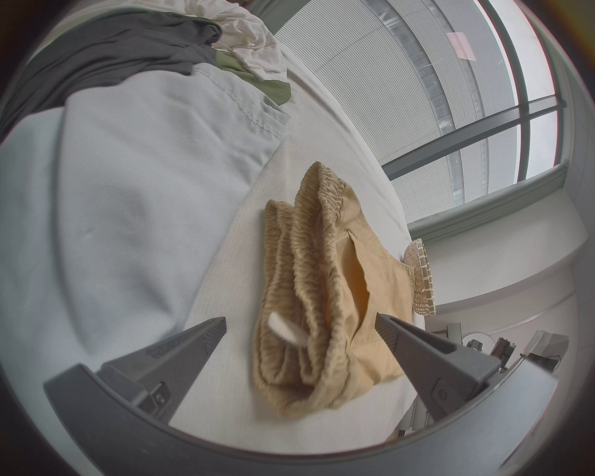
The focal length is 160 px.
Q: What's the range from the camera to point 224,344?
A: Measured from the camera, point 224,344 is 8 cm away.
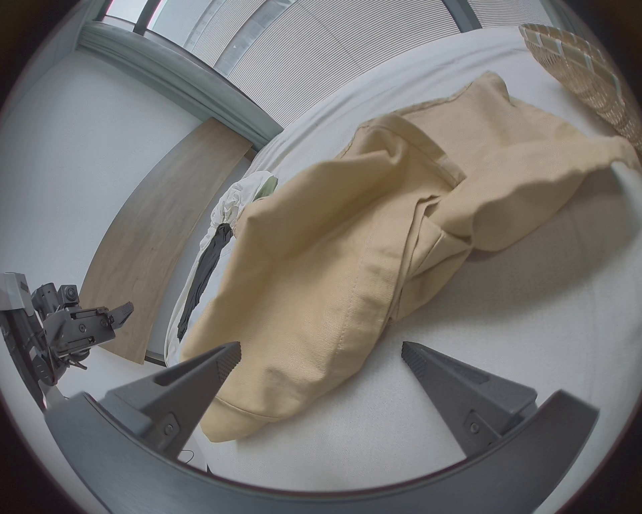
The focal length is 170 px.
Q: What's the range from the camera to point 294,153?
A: Measured from the camera, point 294,153 is 43 cm away.
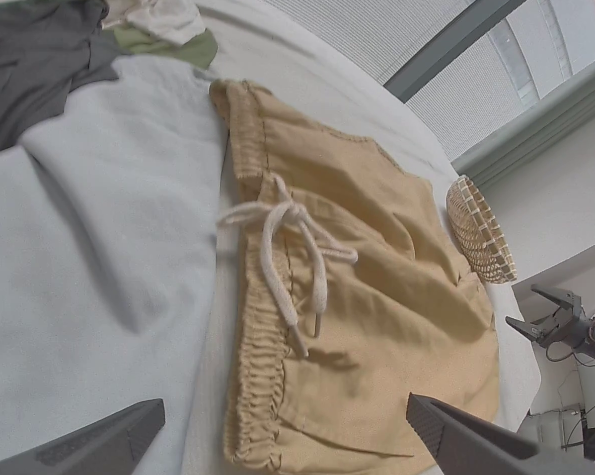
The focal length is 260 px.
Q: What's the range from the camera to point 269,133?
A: Measured from the camera, point 269,133 is 22 cm away.
